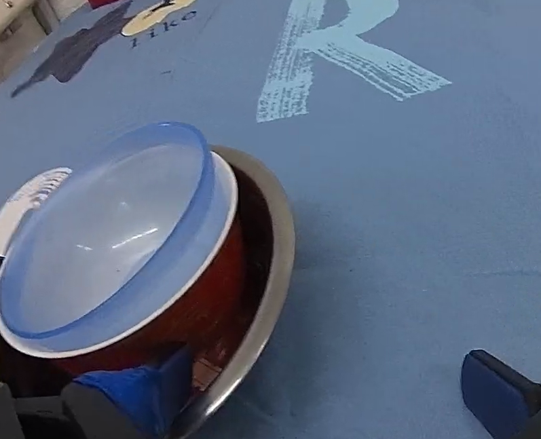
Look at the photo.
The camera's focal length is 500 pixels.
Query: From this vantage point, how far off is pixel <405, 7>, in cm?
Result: Approximately 33.9 cm.
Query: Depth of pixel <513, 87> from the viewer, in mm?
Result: Approximately 237 mm.
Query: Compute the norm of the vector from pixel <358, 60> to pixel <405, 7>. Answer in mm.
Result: Approximately 74 mm.
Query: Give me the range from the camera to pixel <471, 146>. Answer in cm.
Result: Approximately 22.2 cm.
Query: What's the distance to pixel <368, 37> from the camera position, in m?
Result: Approximately 0.325 m.
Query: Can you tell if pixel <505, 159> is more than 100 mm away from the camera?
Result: Yes.
